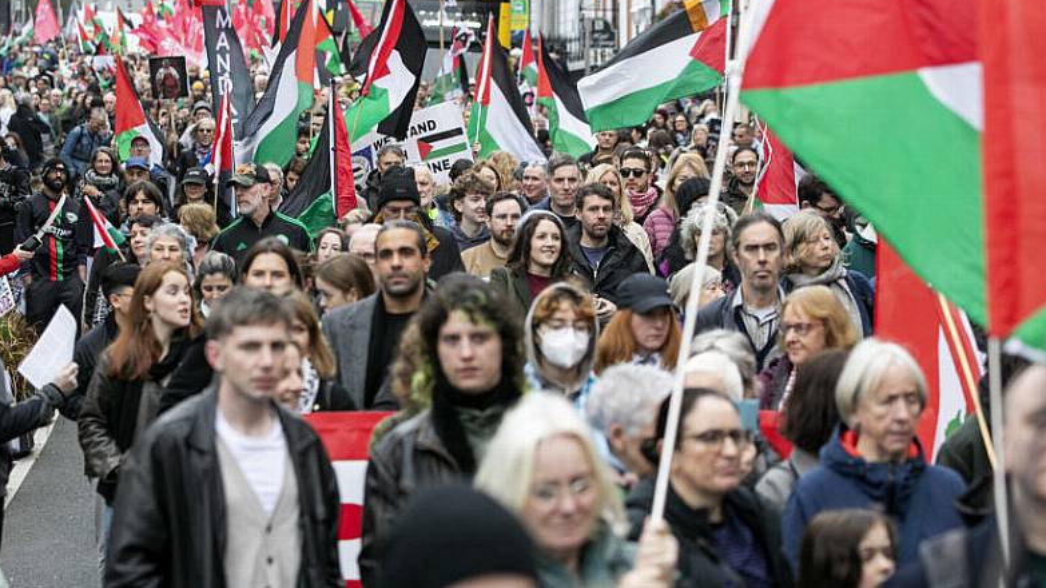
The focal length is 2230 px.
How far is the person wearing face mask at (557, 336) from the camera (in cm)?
639.5
